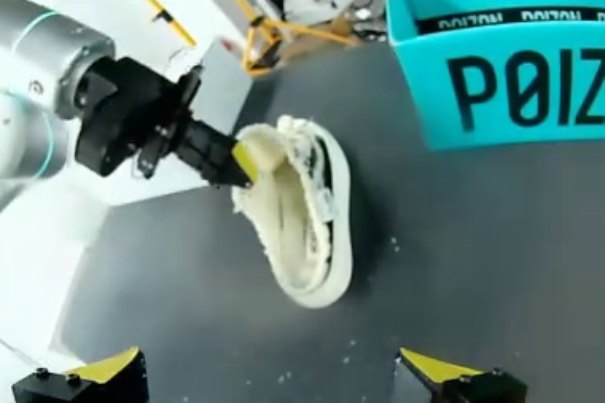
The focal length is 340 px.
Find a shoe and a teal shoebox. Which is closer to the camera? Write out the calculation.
Shoe: pixel (296, 199), depth ≈ 37.5 cm
Teal shoebox: pixel (527, 40), depth ≈ 19.2 cm
Comparison: 19.2 < 37.5
Closer: teal shoebox
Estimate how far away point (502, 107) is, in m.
0.269
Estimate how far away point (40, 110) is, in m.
0.284
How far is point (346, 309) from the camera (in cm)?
34.0
